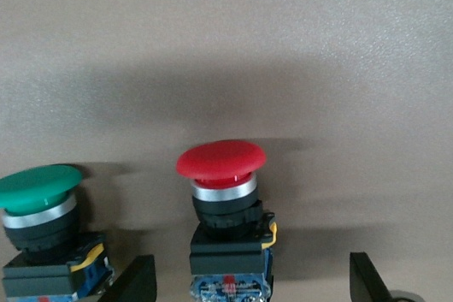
Is the red button at (222, 163) leftward or rightward of the gripper? Format: JSON
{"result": "left"}

